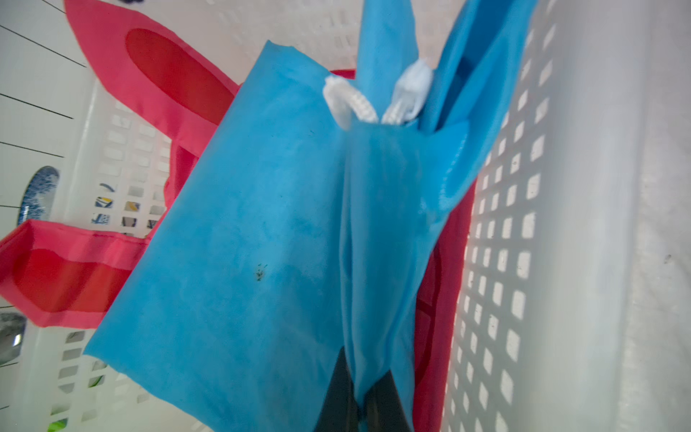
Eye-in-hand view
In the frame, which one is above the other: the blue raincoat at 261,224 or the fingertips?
The blue raincoat at 261,224

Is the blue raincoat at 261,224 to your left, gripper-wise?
Yes

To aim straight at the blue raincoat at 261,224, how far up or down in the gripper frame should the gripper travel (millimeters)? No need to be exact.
28 up

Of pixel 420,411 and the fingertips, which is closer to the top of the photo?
The fingertips

